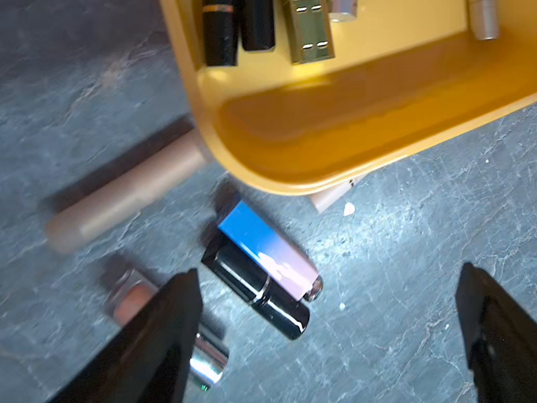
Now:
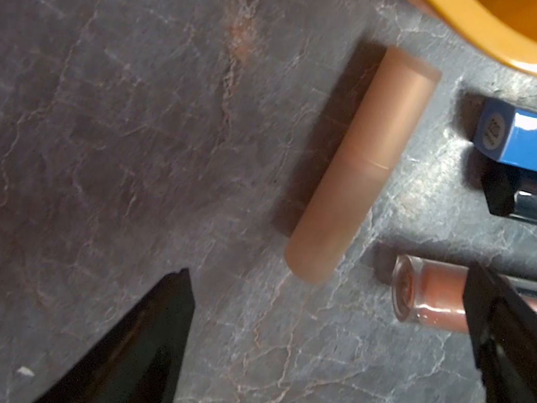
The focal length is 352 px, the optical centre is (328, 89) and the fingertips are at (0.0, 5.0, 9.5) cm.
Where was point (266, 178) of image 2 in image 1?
[69, 165]
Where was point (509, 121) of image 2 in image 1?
[233, 207]
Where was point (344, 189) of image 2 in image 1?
[116, 199]
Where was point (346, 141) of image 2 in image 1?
[136, 169]
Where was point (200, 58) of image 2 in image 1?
[77, 69]
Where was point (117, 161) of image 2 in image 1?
out of view
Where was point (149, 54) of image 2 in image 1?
[46, 47]
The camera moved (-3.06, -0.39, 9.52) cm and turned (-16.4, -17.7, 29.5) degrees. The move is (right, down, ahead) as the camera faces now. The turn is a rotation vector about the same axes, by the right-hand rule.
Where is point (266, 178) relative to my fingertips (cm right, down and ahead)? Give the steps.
Match in image 1: (69, 165)
Lens distortion: small
With the camera's turn undone = (69, 165) rotated by (16.4, 17.7, -29.5) degrees = (247, 135)
Shift in y = 135 - 178 = -43 px
Pixels from centre = 135 - 89 = 46 px
Depth = (focal length · move down - pixels from centre · move ahead) / shift = (352 · (-0.39) - 46 · 9.52) / (-43) = (-137.28 - 437.92) / (-43) = -575.2 / (-43) = 13.4 cm
Right of the camera ≈ -2.4 cm
Down from the camera ≈ 3.2 cm
From the fingertips = (right, down, depth) - fingertips = (-2.4, 3.2, 13.4) - (0.0, 5.0, 9.5) = (-2.4, -1.8, 3.9) cm
Between the fingers? no
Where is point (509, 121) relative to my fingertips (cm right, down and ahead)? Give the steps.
Match in image 1: (233, 207)
Lens distortion: small
With the camera's turn undone = (233, 207) rotated by (16.4, 17.7, -29.5) degrees = (383, 107)
Shift in x = 383 - 509 = -126 px
Pixels from centre = 383 - 328 = 55 px
Depth = (focal length · move right - pixels from centre · move ahead) / shift = (352 · (-3.06) - 55 · 9.52) / (-126) = (-1077.12 - 523.6) / (-126) = -1600.72 / (-126) = 12.7 cm
Right of the camera = (x - centre x) · depth / focal length = (509 - 328) · 12.7 / 352 = 6.5 cm
Down from the camera = (y - centre y) · depth / focal length = (121 - 89) · 12.7 / 352 = 1.2 cm
From the fingertips = (right, down, depth) - fingertips = (6.5, 1.2, 12.7) - (0.0, 5.0, 9.5) = (6.5, -3.8, 3.2) cm
Between the fingers? no
